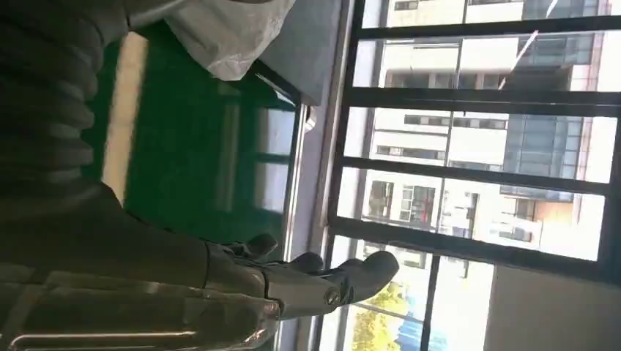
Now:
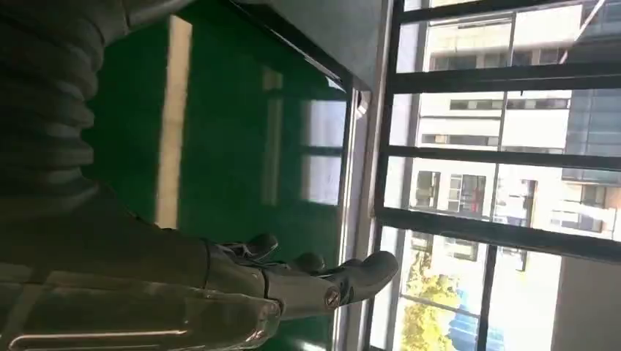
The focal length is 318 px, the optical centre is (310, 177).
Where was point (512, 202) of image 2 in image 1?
[457, 213]
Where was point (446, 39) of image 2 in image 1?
[402, 58]
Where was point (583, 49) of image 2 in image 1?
[518, 77]
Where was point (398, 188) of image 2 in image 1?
[352, 197]
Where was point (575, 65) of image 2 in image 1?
[512, 92]
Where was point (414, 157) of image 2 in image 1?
[367, 168]
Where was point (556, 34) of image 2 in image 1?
[496, 62]
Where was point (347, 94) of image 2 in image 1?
[296, 108]
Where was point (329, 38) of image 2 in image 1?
[275, 55]
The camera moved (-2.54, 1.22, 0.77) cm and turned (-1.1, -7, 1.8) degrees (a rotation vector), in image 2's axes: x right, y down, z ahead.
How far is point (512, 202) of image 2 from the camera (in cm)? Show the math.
Match in image 1: (457, 213)
Lens distortion: small
Corrected for the turn = (457, 213) rotated by (1.1, 7, -1.8) degrees = (508, 203)
Shift in x = 508 - 512 = -4 px, too small to triangulate
Depth ~ 152.5 cm
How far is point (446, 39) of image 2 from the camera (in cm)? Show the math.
Match in image 1: (402, 58)
Lens distortion: small
Corrected for the turn = (402, 58) rotated by (1.1, 7, -1.8) degrees = (443, 42)
Shift in x = 443 - 446 = -3 px, too small to triangulate
Depth ~ 167.6 cm
